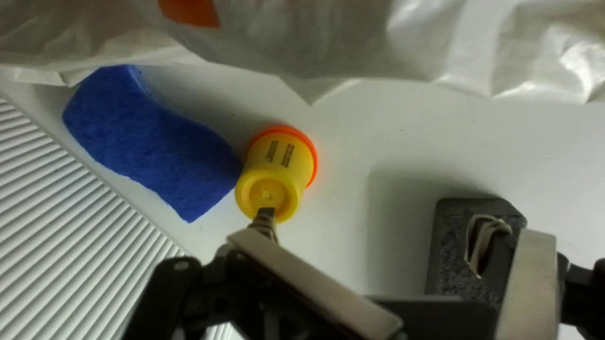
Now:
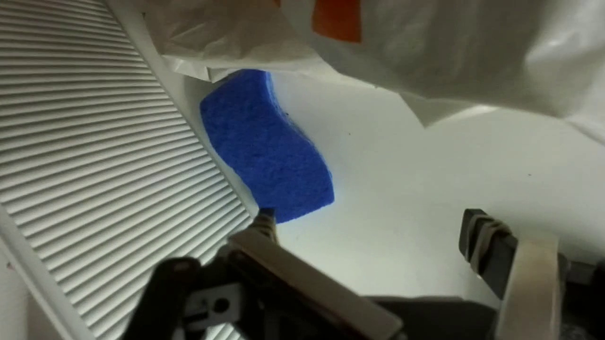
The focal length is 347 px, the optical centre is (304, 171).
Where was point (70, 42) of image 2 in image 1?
out of view
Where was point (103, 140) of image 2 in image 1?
out of view
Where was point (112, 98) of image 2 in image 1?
out of view
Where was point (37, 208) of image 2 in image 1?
out of view
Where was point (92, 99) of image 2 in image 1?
out of view
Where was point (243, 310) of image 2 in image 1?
on the gripper
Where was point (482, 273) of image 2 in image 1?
on the gripper
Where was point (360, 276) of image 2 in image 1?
hidden
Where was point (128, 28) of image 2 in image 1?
out of view
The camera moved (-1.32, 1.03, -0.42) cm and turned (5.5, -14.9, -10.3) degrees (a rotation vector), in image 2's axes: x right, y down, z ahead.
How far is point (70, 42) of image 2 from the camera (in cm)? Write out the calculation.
Match in image 1: out of view, so can't triangulate
Estimated depth: about 24.3 cm
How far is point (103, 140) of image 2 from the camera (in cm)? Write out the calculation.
Match in image 1: out of view, so can't triangulate
Estimated depth: about 22.7 cm
